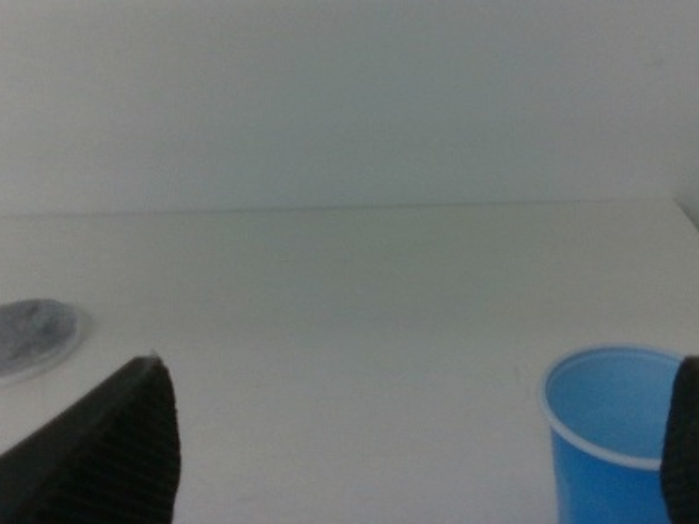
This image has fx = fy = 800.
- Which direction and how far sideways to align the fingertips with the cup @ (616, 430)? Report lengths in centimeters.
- Right: 8.8 centimeters
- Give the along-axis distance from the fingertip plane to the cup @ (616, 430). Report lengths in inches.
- Approximately 6.7 inches
